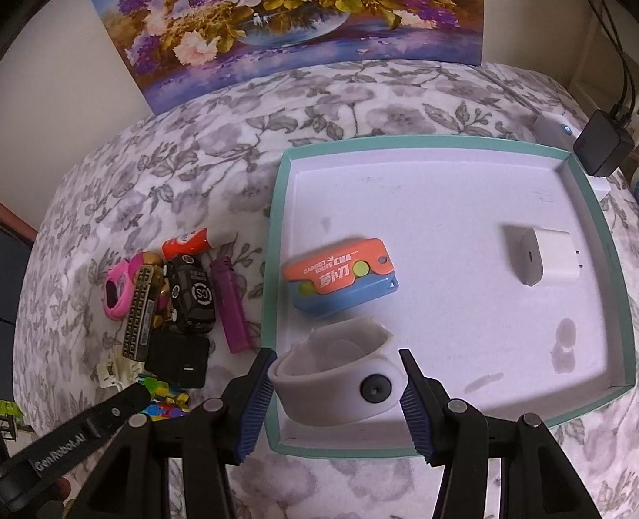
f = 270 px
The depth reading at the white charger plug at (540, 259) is 13.9 cm.
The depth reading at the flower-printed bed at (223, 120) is 32.0 cm.
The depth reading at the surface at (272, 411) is 15.1 cm.
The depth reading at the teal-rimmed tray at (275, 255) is 18.9 cm.
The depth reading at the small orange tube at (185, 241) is 22.0 cm.
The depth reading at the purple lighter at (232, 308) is 19.8 cm.
